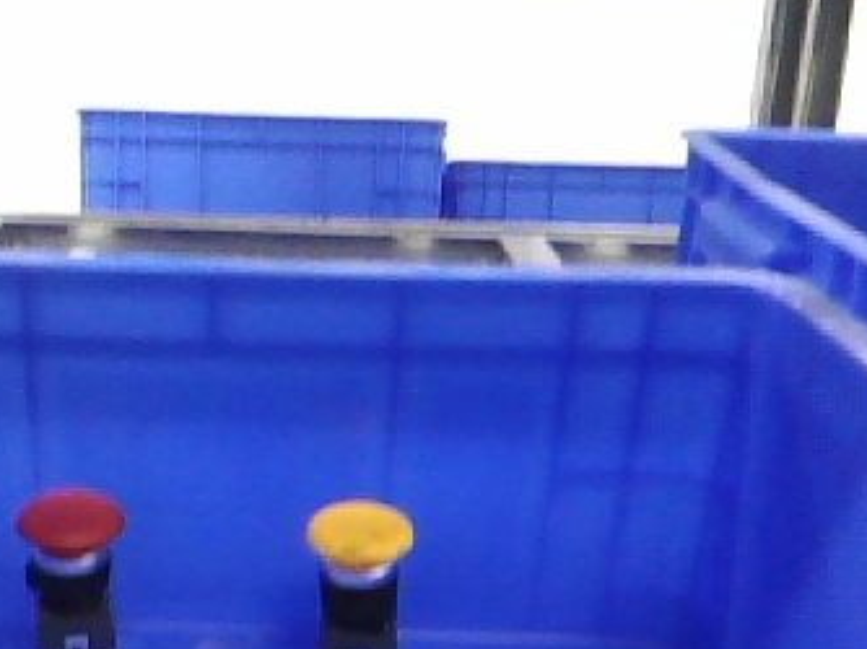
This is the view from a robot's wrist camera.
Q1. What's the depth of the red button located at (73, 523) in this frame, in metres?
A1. 0.461 metres.

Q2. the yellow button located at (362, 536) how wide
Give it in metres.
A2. 0.038 metres.

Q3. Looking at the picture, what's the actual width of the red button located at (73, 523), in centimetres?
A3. 3.9 centimetres.

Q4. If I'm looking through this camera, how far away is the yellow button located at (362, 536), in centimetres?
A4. 45.8 centimetres.

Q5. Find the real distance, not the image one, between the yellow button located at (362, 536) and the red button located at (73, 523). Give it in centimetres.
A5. 10.4 centimetres.

